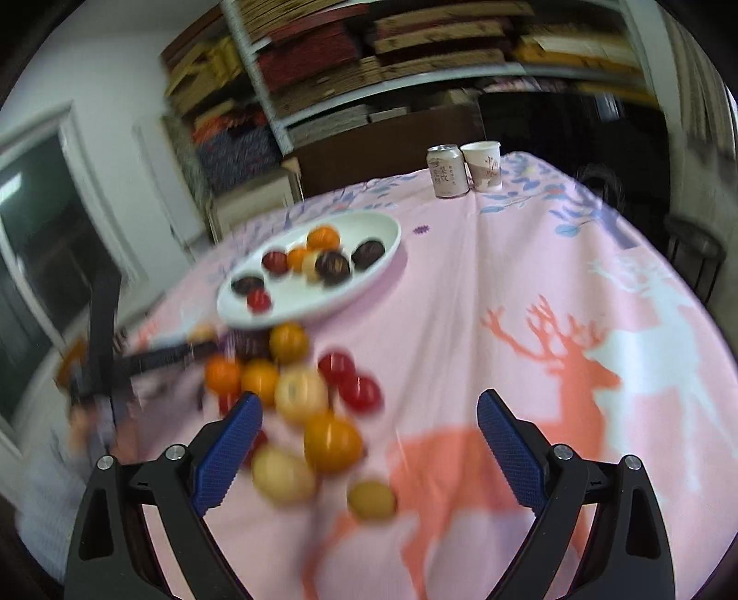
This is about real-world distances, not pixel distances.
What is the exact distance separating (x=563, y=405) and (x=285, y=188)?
4.554 feet

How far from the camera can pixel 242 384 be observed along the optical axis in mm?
213

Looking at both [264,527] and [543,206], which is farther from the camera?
[543,206]

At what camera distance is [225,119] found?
1.21m

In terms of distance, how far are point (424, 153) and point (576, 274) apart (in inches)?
42.03

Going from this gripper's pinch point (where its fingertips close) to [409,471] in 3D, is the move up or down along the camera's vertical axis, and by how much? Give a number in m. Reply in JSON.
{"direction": "down", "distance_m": 0.055}

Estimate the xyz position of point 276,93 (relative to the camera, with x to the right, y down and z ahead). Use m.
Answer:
(-0.433, -1.026, 0.960)

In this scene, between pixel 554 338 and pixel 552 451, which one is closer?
pixel 552 451

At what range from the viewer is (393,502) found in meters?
0.13

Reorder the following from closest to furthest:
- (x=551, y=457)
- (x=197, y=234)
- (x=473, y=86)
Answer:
(x=551, y=457)
(x=473, y=86)
(x=197, y=234)

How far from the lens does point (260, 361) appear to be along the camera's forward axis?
0.756 feet

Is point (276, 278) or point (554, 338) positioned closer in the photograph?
point (554, 338)

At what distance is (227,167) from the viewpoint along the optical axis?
4.409 ft

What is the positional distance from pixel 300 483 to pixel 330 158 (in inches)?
51.45

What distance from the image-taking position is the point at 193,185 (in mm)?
1327

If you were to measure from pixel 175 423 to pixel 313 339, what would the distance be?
0.18m

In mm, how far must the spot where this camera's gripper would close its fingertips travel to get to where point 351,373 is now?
79

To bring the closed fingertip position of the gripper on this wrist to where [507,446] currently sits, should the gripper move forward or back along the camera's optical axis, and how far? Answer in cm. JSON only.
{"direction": "back", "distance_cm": 4.9}

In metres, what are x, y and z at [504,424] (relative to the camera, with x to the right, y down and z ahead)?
(0.046, 0.037, 0.084)

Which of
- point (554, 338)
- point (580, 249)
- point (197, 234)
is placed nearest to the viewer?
point (554, 338)

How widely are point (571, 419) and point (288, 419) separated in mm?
187

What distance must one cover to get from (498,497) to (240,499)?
17.2 centimetres

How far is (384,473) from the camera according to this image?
15.2cm

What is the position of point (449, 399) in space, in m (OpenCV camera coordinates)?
(0.052, 0.056, 0.177)

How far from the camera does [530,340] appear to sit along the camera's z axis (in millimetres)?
186

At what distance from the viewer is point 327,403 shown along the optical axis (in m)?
0.20

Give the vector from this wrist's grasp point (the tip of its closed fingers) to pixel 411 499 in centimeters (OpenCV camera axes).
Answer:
(2.2, 6.7, 0.5)
